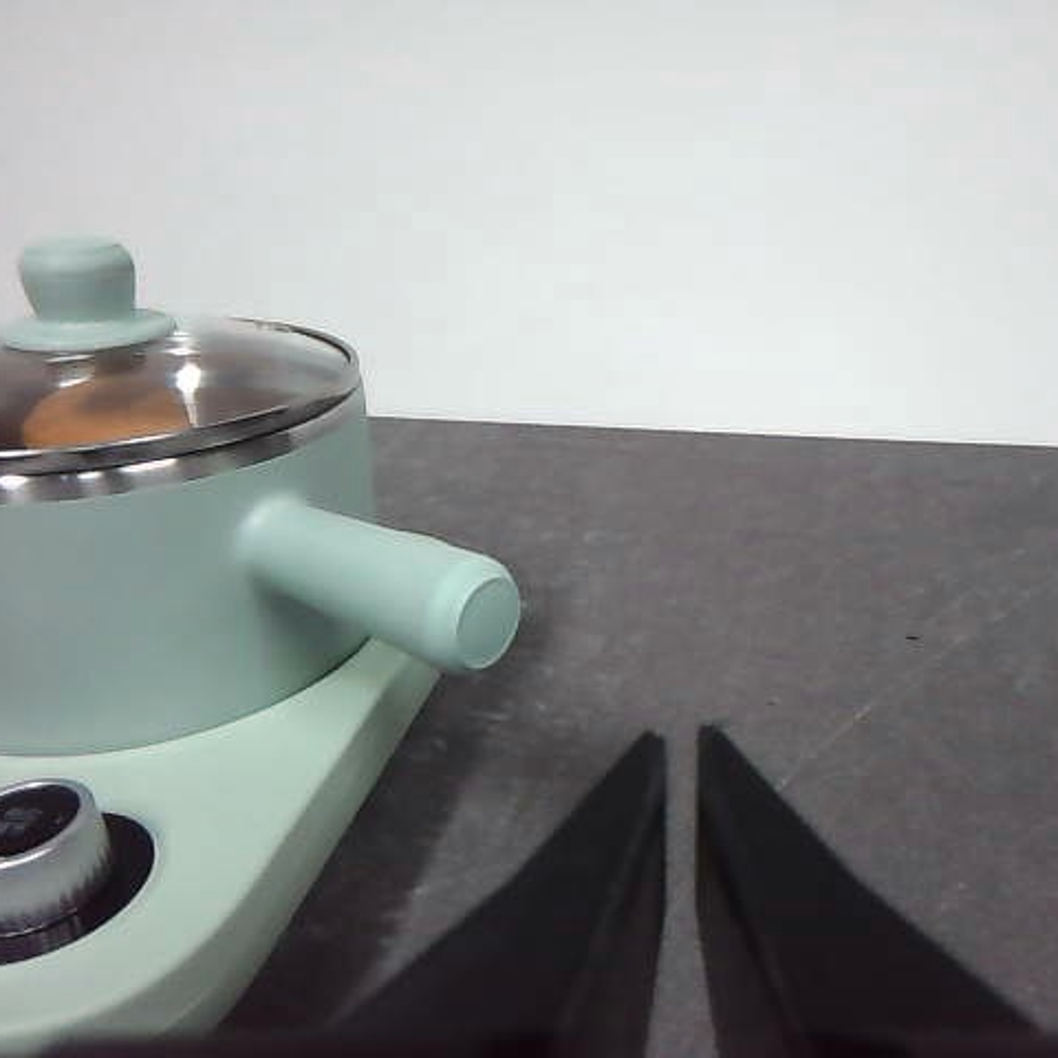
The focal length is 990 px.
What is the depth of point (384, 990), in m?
0.072
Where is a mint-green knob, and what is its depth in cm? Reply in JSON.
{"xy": [78, 281], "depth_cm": 29.5}
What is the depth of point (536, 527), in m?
0.571
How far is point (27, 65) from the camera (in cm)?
67.6
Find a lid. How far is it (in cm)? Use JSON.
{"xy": [93, 384], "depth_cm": 28.1}
